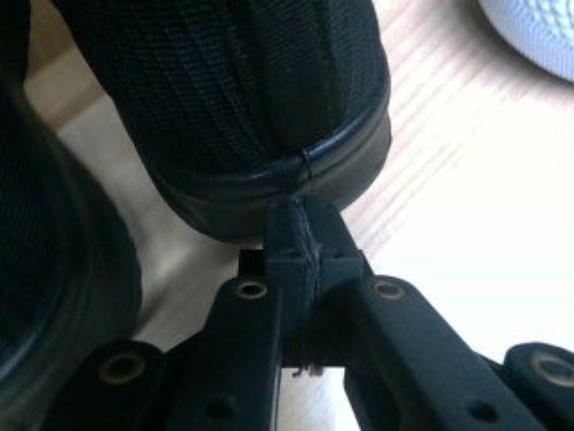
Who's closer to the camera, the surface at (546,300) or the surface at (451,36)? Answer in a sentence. The surface at (546,300) is the nearer one.
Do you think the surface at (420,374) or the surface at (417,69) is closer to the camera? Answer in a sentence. That's the surface at (420,374).
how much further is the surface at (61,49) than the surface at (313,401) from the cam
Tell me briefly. Close to 1.4 inches.
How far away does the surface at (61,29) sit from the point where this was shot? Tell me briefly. Close to 6.8 inches.
